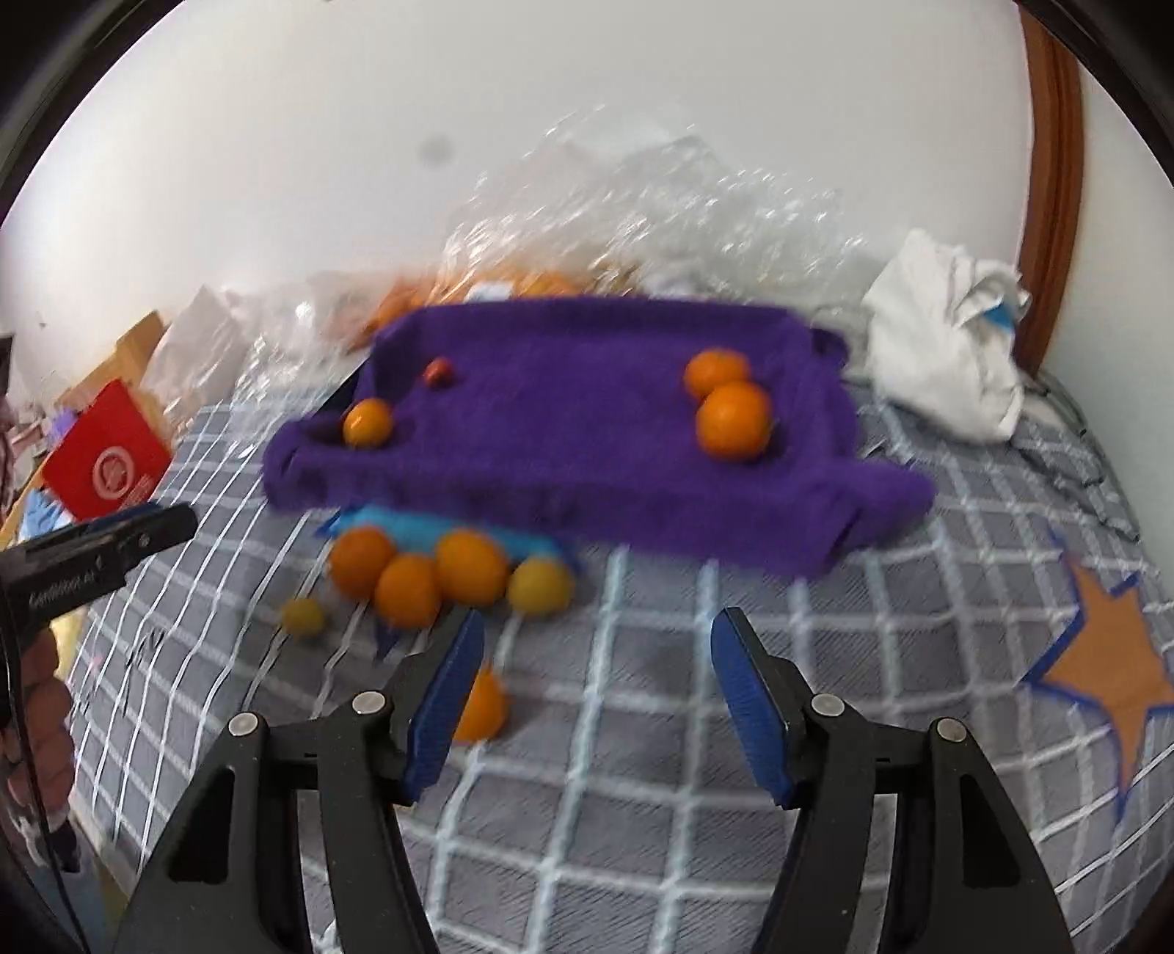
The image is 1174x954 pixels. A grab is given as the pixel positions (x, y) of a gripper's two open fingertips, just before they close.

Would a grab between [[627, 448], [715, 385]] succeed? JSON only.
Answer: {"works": false, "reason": "misses"}

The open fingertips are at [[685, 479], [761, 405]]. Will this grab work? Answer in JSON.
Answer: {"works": true}

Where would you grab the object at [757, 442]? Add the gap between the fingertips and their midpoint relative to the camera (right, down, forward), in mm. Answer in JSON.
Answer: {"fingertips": [[696, 406], [736, 488]], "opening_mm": 70, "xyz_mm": [65, -31, 242]}

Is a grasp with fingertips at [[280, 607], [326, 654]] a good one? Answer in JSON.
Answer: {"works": true}

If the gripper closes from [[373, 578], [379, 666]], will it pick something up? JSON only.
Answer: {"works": false, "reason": "misses"}

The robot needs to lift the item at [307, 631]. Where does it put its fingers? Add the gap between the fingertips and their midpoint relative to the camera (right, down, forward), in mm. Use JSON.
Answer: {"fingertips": [[304, 657], [310, 593]], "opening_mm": 40, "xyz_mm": [-151, 65, 194]}

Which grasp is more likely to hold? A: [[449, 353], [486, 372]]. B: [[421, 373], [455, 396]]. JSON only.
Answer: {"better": "B", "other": "misses"}

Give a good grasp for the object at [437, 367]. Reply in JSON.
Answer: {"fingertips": [[418, 390], [465, 375]]}

